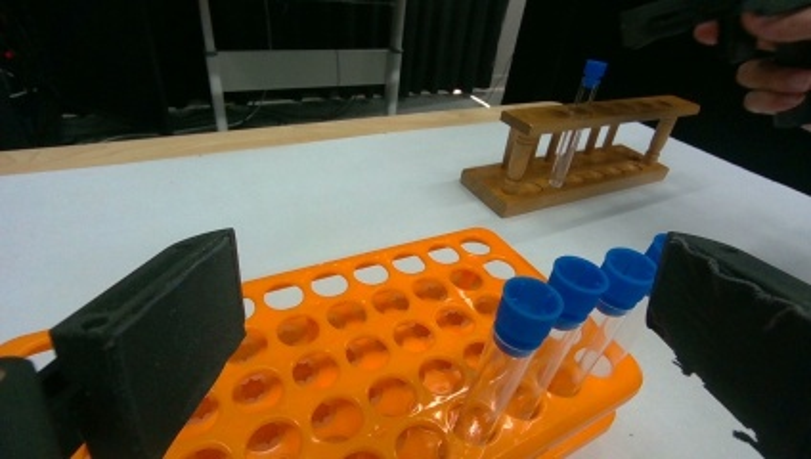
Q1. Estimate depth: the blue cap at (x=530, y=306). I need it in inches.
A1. 4 inches

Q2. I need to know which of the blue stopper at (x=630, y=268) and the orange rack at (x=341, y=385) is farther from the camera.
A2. the orange rack

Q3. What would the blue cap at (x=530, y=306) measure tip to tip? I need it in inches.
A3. 1 inch

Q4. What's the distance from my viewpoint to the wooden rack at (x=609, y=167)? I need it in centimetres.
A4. 44 centimetres

